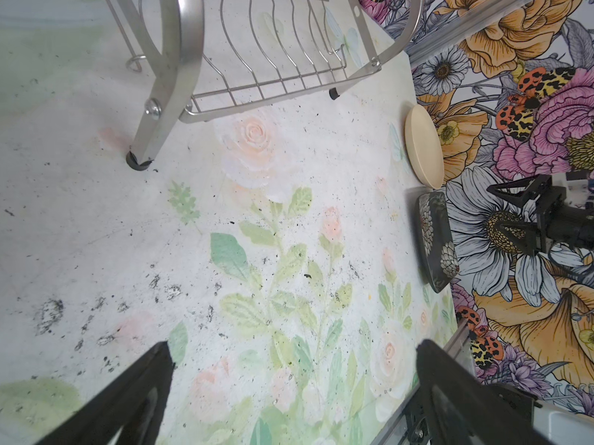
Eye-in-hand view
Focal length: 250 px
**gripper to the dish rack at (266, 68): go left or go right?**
left

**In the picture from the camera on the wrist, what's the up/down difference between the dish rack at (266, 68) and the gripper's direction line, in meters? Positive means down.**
-0.099

